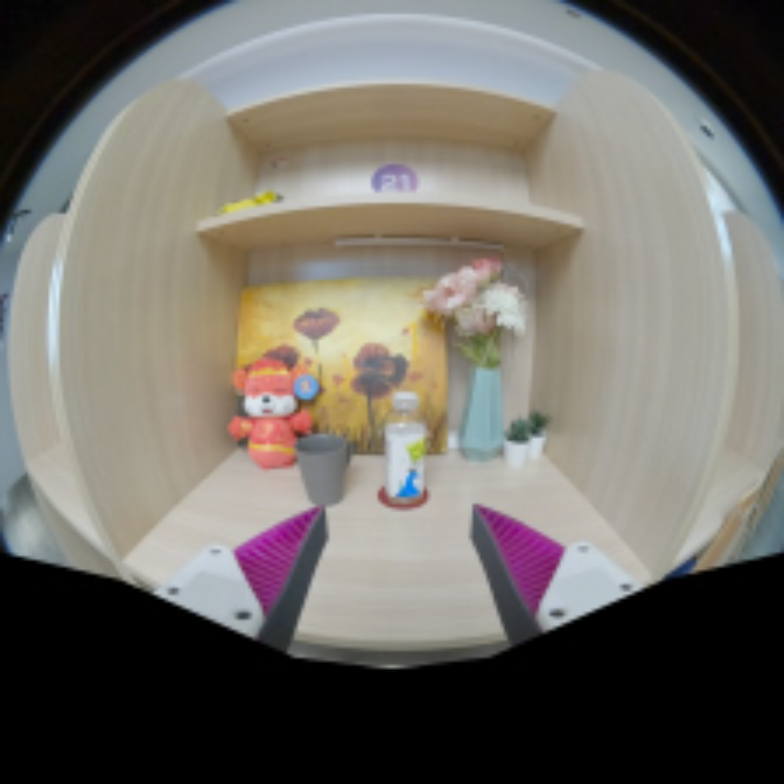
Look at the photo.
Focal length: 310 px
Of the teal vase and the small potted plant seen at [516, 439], the teal vase is taller.
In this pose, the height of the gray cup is 10.4 cm.
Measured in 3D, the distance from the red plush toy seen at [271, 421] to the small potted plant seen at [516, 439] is 51.5 cm.
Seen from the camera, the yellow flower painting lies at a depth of 67.0 cm.
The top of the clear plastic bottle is 17.8 cm above the table.
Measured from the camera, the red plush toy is 58.7 cm away.
